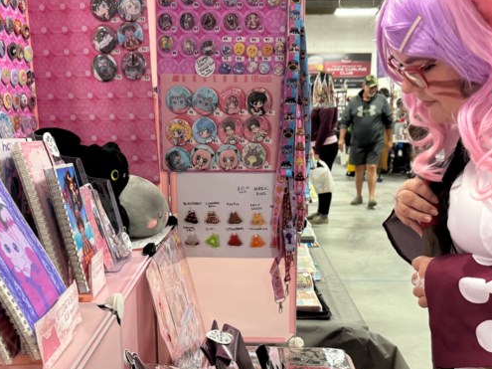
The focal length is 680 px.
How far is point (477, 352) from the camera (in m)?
0.90
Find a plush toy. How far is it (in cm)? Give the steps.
Location: (144, 208)
Edges: (135, 175), (151, 236)
Size in the image = sqrt((151 - 135)^2 + (236 - 175)^2) = 63 px
Physical size: about 12.8 cm
Depth = focal length * physical size / size in the image = 680 * 12.8 / 63 = 138.2 cm
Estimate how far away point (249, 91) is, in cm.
178.4
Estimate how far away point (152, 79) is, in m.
1.83
